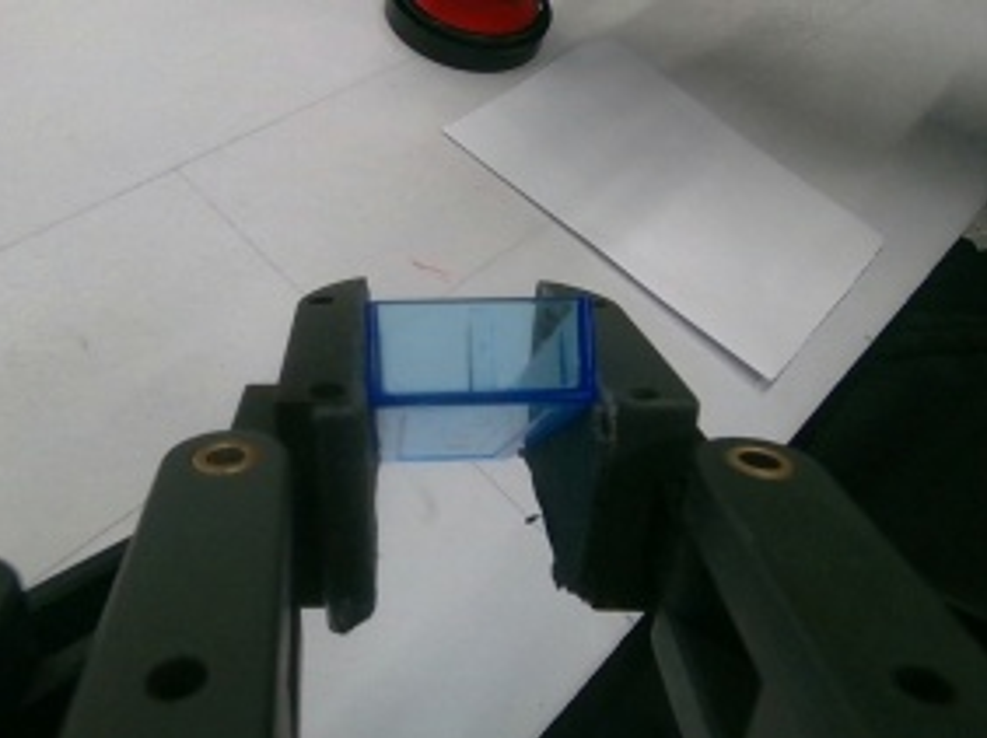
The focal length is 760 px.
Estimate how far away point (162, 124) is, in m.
0.258
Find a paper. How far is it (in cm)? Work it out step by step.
Position in the image: (736, 243)
Endpoints: (527, 83), (828, 311)
Apparent span = √((828 − 527)² + (311 − 83)²) = 378 px
True span ≈ 14.4 cm
Depth = focal length × true span ÷ apparent span = 760 × 14.4 ÷ 378 = 29.0 cm
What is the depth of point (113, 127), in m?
0.254
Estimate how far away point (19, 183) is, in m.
0.235
